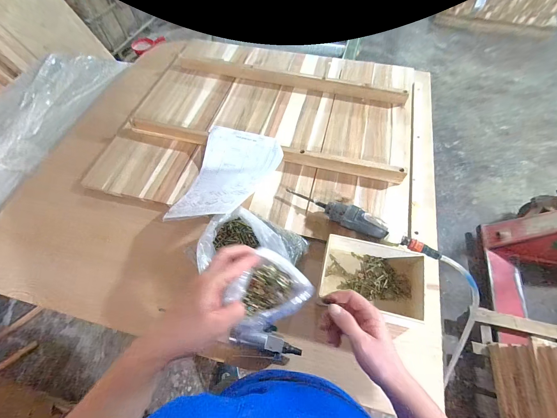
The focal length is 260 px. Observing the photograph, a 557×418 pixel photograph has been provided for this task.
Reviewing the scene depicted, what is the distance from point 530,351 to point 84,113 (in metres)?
1.794

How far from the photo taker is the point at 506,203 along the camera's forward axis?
5.096ft

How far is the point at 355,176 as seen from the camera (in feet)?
2.206

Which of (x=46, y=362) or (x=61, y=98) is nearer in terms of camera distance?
(x=61, y=98)

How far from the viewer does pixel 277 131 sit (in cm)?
75.8

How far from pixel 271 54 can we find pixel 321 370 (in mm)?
983

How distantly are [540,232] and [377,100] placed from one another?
1079 mm

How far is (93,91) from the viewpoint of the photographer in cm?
102.2

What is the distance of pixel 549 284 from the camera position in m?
1.300

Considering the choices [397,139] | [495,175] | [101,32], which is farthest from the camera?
[101,32]

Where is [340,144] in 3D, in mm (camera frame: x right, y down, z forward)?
(175, -182, 734)

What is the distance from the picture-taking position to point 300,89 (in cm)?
84.3

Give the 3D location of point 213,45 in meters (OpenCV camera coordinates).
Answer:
(-0.242, -0.614, 0.975)

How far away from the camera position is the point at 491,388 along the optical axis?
101.1 centimetres

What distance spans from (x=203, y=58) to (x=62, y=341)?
1389mm

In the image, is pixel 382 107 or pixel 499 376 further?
pixel 499 376

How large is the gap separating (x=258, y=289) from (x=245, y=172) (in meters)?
0.351

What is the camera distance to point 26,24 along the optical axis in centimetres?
134.2

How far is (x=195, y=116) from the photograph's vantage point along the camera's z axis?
799 mm

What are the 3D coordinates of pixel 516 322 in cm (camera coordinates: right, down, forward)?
(103.2, 49.3, 113.3)

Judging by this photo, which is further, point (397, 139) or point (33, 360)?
point (33, 360)

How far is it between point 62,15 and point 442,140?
97.78 inches

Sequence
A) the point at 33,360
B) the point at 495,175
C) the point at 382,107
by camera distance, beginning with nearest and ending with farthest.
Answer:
the point at 382,107, the point at 33,360, the point at 495,175
